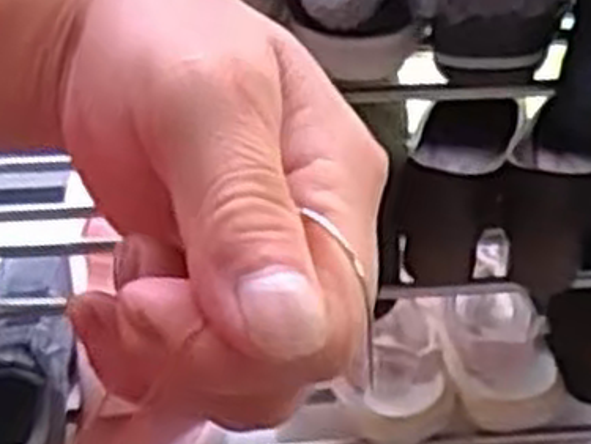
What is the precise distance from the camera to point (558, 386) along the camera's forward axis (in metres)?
0.87

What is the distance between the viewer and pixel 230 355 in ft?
0.67

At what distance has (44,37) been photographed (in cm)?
27.7

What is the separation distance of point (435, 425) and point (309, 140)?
0.68 meters

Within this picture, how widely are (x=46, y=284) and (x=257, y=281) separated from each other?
730mm

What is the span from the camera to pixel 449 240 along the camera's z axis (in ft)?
2.72

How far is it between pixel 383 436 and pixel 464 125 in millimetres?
242

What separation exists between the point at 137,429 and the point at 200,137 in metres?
0.69

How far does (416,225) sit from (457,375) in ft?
0.42

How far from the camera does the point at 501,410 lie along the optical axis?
0.87 metres

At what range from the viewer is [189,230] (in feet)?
0.68

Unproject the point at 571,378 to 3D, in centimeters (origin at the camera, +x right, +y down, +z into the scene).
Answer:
(21.1, 11.9, 88.7)

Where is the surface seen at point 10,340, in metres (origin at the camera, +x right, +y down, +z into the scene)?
(-0.204, 0.084, 0.841)

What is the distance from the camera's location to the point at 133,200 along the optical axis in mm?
239

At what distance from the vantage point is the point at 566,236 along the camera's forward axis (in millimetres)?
757

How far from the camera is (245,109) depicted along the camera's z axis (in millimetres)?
216

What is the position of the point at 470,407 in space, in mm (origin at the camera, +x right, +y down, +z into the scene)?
(131, 138, 872)
